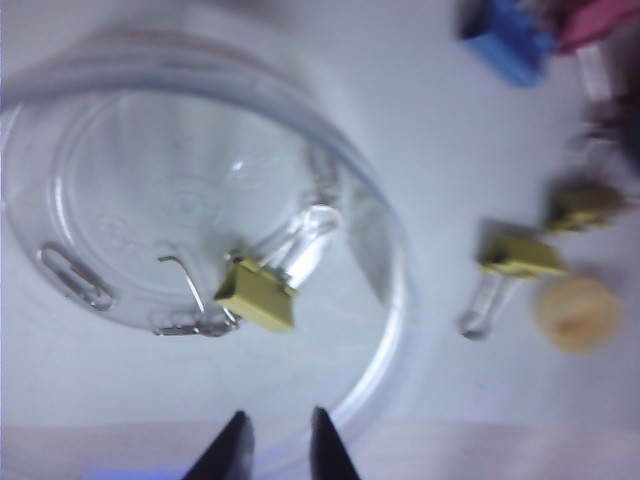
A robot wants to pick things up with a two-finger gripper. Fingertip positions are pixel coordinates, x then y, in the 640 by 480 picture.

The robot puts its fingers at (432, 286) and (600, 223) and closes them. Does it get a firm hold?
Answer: No

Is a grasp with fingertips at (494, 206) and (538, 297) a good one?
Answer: No

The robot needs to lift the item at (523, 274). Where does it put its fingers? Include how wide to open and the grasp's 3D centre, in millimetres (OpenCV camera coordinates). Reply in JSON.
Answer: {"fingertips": [[458, 250], [572, 260]], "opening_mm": 52, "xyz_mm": [73, 5, 176]}

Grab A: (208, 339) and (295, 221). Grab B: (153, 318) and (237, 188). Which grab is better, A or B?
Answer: A

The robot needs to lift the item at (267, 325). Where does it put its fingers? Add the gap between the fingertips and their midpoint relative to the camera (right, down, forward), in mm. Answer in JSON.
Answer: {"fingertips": [[225, 322], [294, 251]], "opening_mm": 36, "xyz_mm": [-24, 16, 154]}

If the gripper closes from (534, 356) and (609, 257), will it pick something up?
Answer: Yes

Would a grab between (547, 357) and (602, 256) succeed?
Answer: Yes

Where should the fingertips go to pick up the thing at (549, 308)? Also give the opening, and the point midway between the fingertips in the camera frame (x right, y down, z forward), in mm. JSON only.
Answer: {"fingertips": [[560, 356], [593, 254]], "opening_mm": 55, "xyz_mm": [108, 30, 199]}

